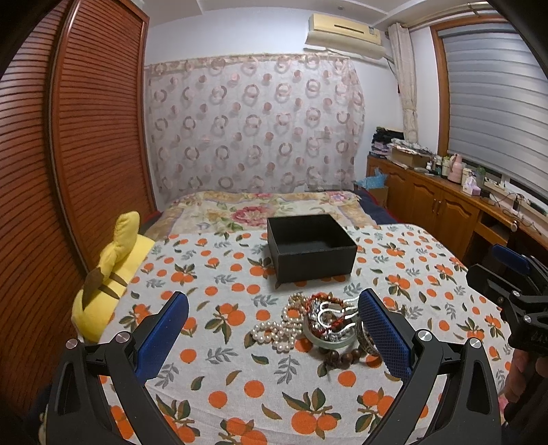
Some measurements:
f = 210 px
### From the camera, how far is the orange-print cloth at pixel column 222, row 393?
Around 0.17 m.

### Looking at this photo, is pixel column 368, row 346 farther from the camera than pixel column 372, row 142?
no

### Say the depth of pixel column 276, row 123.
Pixel column 276, row 123 sits about 1.94 m away.

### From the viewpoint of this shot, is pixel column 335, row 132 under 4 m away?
yes

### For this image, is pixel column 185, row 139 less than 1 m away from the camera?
no

